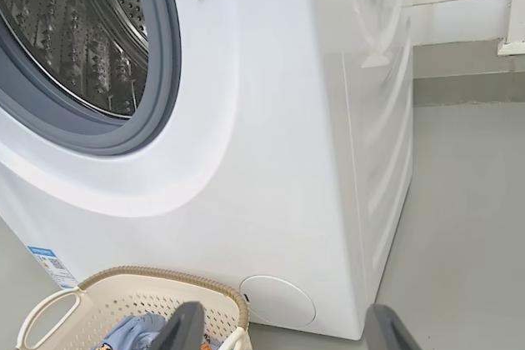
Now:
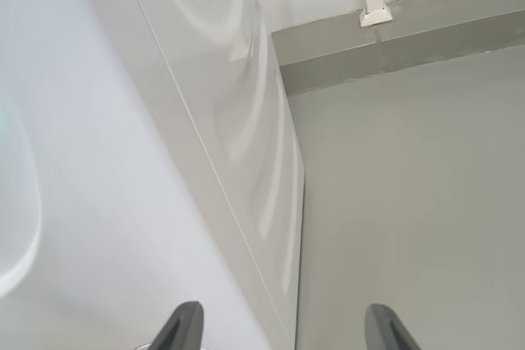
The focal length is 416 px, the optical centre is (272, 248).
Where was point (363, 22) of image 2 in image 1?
[500, 50]
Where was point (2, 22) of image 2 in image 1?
[253, 17]
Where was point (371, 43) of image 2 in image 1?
[503, 72]
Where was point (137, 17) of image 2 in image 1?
[335, 25]
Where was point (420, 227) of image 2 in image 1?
[510, 246]
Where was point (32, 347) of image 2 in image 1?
[170, 259]
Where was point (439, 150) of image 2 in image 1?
out of view
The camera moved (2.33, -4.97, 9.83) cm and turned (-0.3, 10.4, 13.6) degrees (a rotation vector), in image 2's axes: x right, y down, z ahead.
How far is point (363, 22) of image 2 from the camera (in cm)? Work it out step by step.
Same point in image 1: (500, 50)
Lens distortion: small
Corrected for the turn = (500, 50) rotated by (0.3, -10.4, -13.6) degrees = (363, 24)
Shift in y = 24 - 22 = 2 px, too small to triangulate
Depth ~ 96.1 cm
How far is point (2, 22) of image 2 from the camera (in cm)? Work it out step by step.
Same point in image 1: (253, 17)
Lens distortion: too large to triangulate
Depth ~ 20.1 cm
